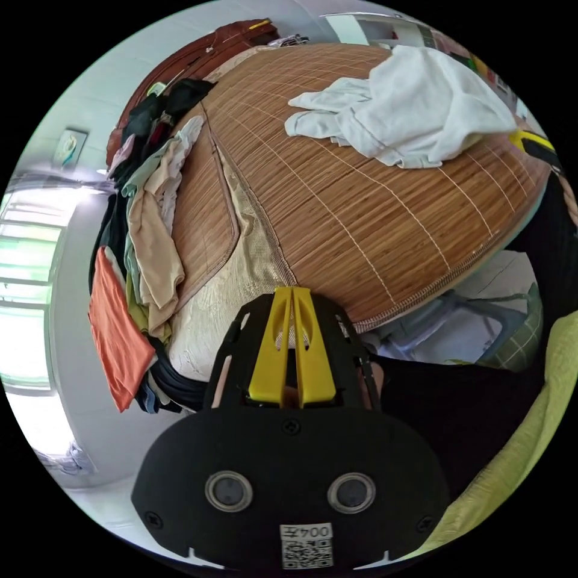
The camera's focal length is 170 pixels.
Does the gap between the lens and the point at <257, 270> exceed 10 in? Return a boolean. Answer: false
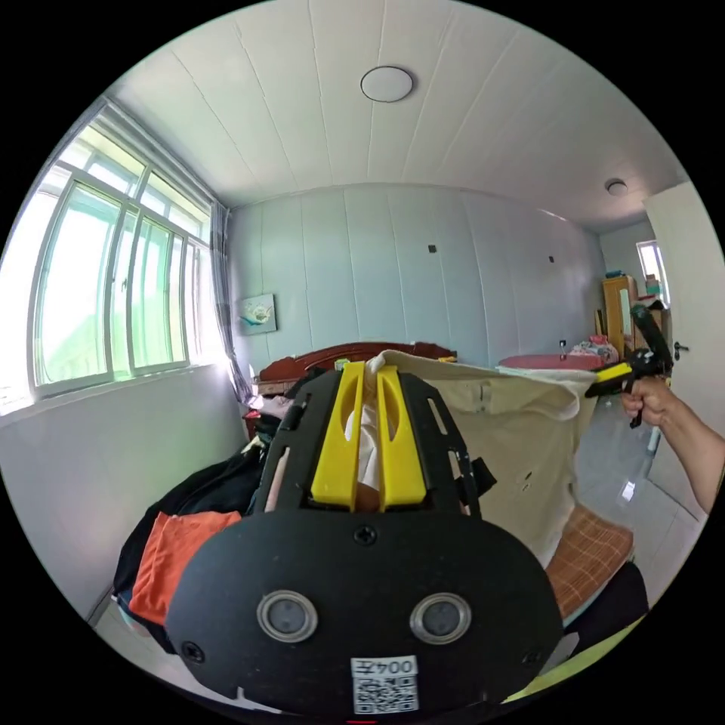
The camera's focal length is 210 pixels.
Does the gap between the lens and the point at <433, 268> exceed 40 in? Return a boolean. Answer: true
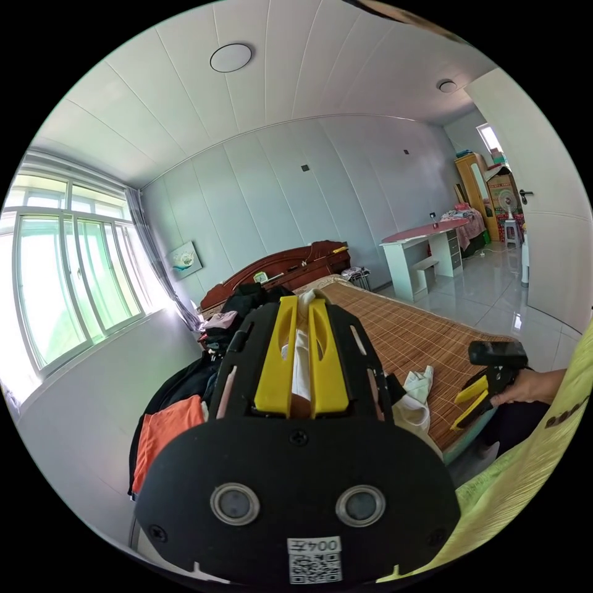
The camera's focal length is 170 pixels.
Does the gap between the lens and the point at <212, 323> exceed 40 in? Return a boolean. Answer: true
